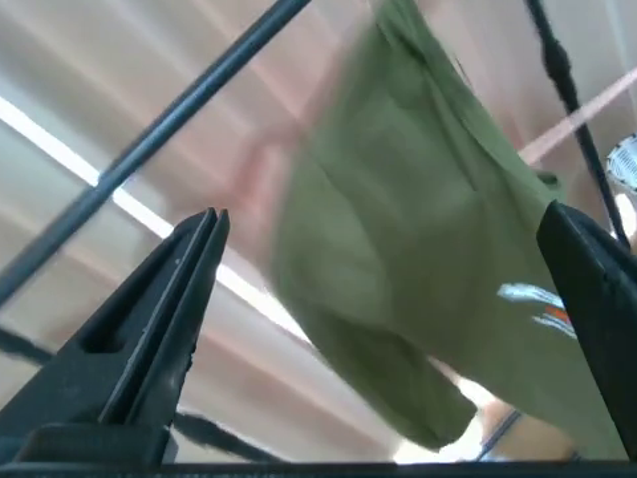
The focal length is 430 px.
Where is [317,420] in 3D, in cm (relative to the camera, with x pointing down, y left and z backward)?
(39.7, 0.1, -95.9)

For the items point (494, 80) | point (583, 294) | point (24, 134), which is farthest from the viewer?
point (494, 80)

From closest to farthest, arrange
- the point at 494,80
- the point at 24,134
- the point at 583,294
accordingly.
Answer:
the point at 583,294
the point at 24,134
the point at 494,80

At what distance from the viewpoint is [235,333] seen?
0.766 metres

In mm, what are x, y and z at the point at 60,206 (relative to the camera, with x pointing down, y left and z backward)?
(-41, 324, -569)

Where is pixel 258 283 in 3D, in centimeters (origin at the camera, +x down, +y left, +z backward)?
(7.0, 9.6, -70.9)

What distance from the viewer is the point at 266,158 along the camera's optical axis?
0.660m

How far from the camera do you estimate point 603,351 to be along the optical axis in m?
0.120

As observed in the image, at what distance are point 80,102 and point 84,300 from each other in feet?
0.892

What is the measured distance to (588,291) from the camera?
127mm

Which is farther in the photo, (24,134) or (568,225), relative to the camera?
(24,134)

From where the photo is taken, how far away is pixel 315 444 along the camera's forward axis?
958 mm

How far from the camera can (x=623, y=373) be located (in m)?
0.111

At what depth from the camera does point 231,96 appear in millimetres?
615

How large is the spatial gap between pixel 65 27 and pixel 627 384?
2.028 feet

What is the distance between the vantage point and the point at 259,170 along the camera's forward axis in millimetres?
667

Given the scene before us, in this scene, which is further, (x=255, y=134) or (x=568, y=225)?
(x=255, y=134)

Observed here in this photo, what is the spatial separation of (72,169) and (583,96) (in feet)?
3.259

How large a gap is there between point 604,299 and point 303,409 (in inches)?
34.99

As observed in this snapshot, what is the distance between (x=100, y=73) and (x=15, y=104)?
0.322 feet

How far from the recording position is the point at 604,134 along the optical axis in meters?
1.003

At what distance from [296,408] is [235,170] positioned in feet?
1.745

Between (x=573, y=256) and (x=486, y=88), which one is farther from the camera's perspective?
(x=486, y=88)
